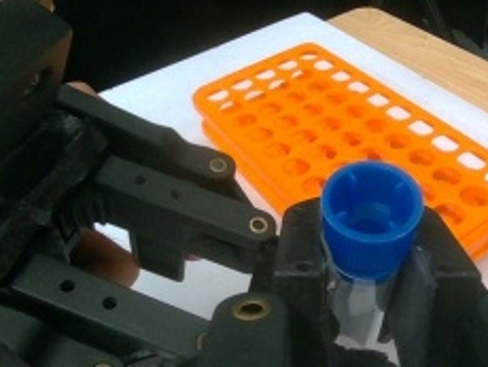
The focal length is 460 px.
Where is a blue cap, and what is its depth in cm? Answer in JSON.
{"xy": [372, 204], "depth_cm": 9.3}
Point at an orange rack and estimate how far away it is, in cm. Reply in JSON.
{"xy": [300, 115], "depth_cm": 33.7}
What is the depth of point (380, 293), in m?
0.093
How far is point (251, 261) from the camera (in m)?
0.132
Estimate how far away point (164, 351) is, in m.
0.098
